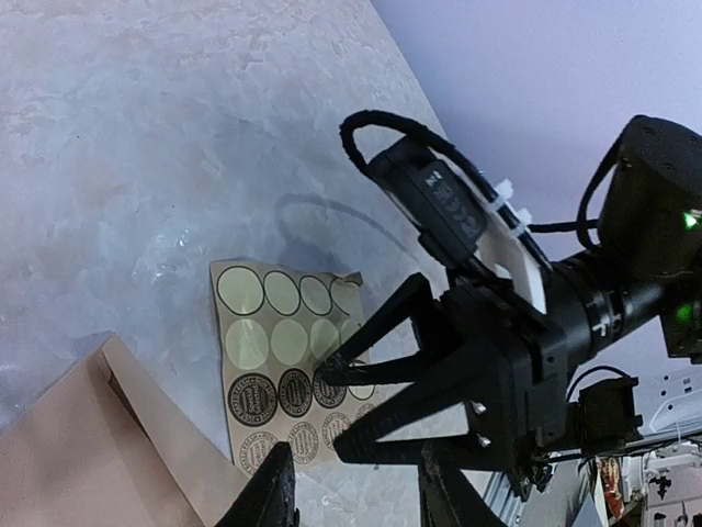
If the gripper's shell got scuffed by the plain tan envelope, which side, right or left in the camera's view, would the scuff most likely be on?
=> left
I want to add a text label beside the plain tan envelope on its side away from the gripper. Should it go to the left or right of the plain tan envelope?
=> left
